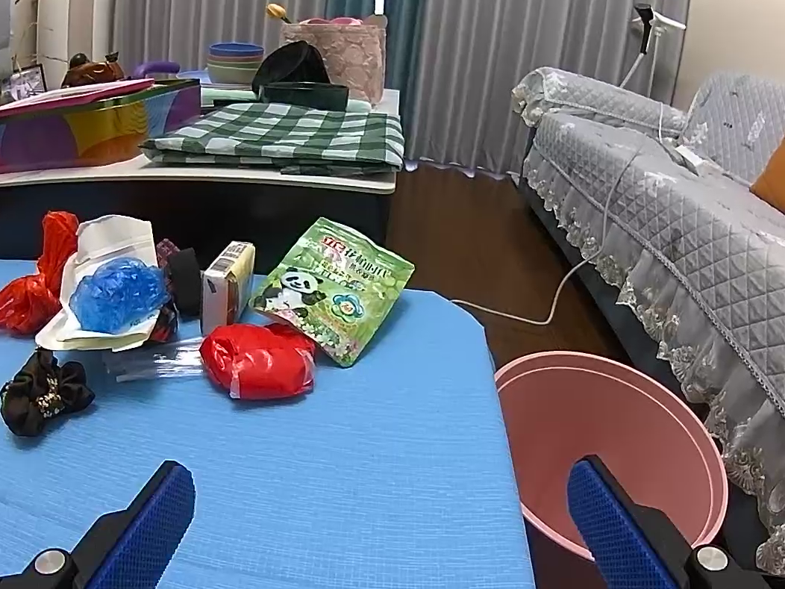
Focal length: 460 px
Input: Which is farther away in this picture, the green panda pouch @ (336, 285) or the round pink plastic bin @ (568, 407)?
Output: The round pink plastic bin
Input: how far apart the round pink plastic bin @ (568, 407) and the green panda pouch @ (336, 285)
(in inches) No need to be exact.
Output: Approximately 11 inches
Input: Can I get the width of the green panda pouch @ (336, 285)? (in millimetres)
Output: Approximately 98 millimetres
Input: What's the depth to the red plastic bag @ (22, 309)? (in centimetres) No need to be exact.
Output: Approximately 31 centimetres
